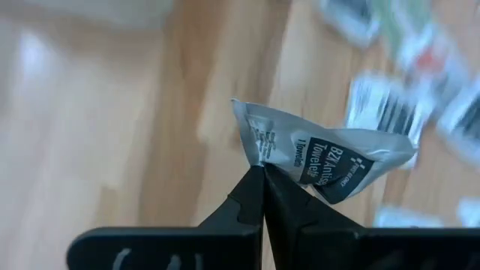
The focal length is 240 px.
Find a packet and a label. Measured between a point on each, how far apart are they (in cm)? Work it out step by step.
Packet: at (384, 109), depth ≈ 16.2 cm
Label: at (337, 168), depth ≈ 11.0 cm
Difference across the image ≈ 6.2 cm
Depth difference = 16.2 − 11.0 = 5.2 cm
Total distance = √(difference across the image² + depth difference²) = √(6.2² + 5.2²) = 8.1 cm
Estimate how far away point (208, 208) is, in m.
0.163
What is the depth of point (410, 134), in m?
0.160
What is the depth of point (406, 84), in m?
0.162
